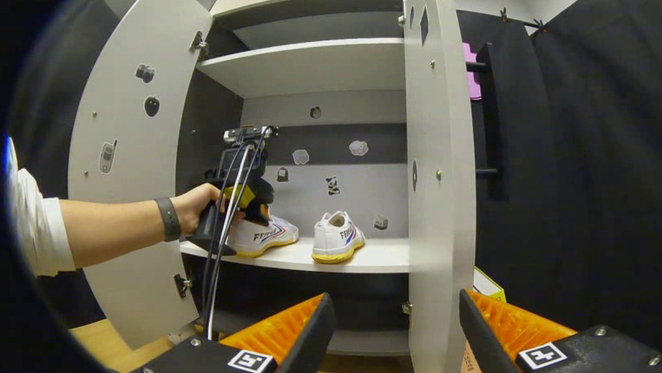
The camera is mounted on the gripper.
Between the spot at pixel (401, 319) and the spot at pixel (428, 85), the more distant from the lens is the spot at pixel (401, 319).
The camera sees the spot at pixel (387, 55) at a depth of 46.9 cm.
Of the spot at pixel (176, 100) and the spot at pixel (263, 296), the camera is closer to the spot at pixel (176, 100).
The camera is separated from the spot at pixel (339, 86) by 65.3 cm.
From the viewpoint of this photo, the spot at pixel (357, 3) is 46.4 cm away.
